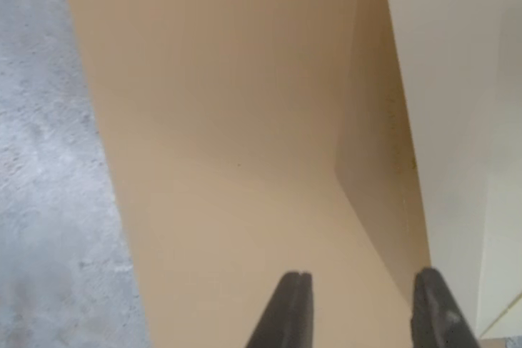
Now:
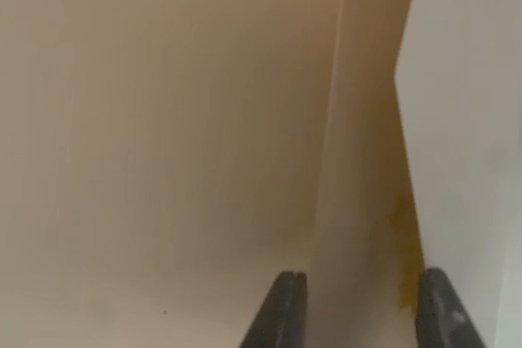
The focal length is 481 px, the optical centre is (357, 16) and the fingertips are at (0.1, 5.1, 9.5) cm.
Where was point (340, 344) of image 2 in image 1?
[378, 210]
